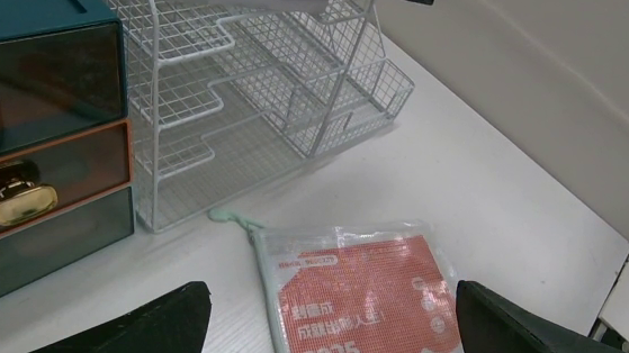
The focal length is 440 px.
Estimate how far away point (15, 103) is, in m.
0.247
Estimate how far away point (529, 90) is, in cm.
70.0
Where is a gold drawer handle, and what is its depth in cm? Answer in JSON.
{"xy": [24, 201], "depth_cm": 28.9}
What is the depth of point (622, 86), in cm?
61.5
